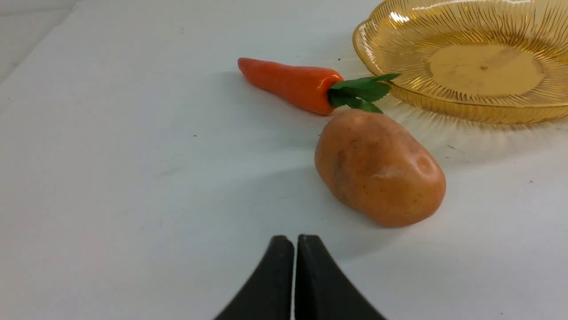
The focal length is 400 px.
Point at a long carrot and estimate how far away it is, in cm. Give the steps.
Position in the image: (314, 88)
Edge pixels: (313, 112), (318, 67)
Size in the image = √((318 − 313)² + (112 − 67)²) = 45 px
Actual size ≈ 4.0 cm
Depth = focal length × actual size / size in the image = 400 × 4.0 / 45 = 35.6 cm
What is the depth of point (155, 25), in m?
0.585
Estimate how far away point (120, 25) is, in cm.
60.0
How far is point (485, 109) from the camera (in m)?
0.301
